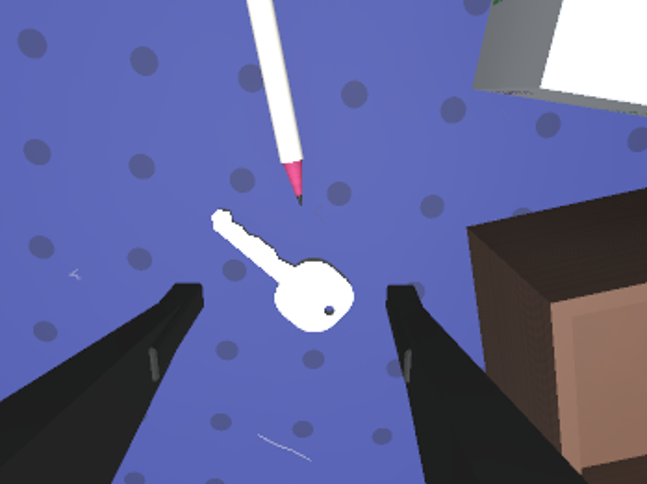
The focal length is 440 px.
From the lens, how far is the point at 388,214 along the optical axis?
0.151 m

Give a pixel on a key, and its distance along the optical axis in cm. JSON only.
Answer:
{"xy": [297, 280], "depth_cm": 15.5}

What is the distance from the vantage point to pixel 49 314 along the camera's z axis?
16.2 cm

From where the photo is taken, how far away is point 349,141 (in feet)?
0.468

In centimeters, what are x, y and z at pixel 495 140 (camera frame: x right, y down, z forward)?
(5.7, -3.4, 14.3)

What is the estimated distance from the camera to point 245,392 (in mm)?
174

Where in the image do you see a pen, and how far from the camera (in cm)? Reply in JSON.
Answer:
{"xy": [264, 21], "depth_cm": 12.4}

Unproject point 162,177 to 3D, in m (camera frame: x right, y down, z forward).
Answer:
(-0.053, -0.021, 0.146)

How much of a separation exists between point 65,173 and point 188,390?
0.294 ft

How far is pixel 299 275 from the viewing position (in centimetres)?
15.4

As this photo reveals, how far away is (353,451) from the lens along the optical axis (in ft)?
0.603

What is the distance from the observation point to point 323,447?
0.183 m

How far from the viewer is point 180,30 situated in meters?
0.131
